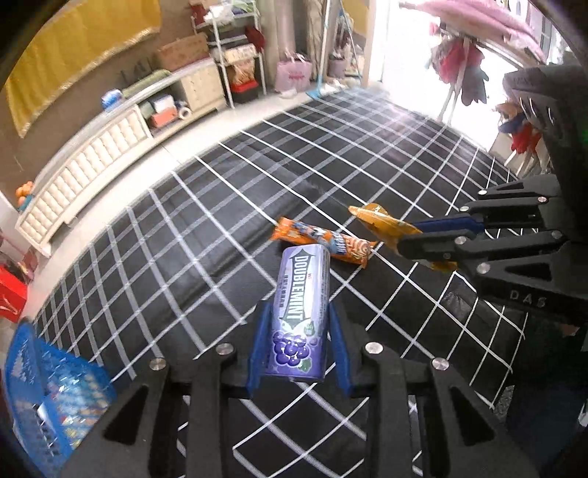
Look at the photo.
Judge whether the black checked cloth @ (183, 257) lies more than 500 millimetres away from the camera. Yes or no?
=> no
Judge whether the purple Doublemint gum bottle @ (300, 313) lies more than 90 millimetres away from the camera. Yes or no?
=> yes
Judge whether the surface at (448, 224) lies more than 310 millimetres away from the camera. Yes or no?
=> no
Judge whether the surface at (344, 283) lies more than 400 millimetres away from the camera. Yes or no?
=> no
